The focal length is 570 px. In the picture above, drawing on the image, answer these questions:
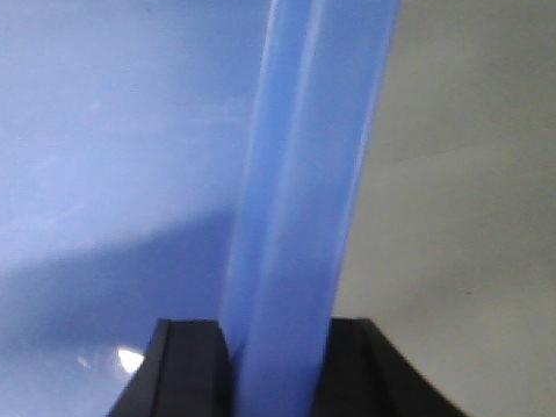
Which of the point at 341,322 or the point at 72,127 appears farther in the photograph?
the point at 72,127

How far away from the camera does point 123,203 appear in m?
0.16

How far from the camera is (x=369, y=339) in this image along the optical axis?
3.93 inches

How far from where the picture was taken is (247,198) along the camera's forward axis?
154 mm

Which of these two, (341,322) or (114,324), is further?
(114,324)

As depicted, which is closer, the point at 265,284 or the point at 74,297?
the point at 265,284

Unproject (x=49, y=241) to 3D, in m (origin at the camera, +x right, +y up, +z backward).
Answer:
(-0.064, -0.009, -0.160)

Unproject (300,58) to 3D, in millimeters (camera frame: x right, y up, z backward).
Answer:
(4, 28, -106)

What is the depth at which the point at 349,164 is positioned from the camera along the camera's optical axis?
98 mm

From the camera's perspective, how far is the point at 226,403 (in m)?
0.09

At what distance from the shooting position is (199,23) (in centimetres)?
15.5

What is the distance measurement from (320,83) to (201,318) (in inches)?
3.49

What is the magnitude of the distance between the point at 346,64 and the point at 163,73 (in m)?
0.08

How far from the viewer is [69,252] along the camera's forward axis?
162mm

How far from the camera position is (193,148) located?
0.527ft

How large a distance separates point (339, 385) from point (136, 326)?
0.09 meters

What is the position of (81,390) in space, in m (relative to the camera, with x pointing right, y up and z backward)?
(-0.057, -0.053, -0.166)

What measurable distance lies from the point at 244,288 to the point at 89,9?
0.09 meters

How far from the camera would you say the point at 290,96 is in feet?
0.37

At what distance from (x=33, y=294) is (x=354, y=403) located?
0.11 meters

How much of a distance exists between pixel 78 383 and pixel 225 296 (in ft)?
0.17
